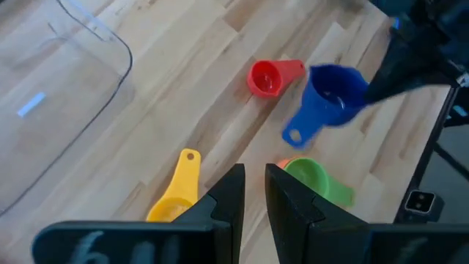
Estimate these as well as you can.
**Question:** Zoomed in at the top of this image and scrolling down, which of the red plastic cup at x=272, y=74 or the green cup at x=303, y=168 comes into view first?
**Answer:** the red plastic cup

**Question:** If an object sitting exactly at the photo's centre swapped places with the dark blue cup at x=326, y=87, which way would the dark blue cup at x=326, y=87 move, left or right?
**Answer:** left

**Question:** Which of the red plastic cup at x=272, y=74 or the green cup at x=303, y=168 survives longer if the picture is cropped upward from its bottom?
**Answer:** the red plastic cup

